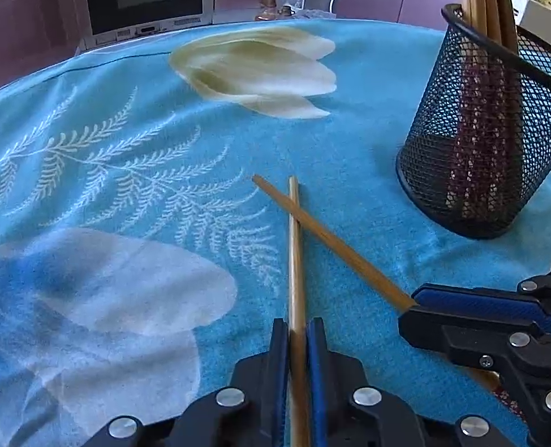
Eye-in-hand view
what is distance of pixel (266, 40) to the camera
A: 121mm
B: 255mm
B

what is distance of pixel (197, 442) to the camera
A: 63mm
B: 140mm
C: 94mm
A

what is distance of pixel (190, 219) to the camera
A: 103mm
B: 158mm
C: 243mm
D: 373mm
B

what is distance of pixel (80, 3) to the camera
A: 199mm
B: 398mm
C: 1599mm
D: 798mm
C

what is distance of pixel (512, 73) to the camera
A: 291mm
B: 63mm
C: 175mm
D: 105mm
D

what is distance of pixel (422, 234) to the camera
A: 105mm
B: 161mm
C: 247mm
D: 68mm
B

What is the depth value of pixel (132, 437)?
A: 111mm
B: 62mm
B

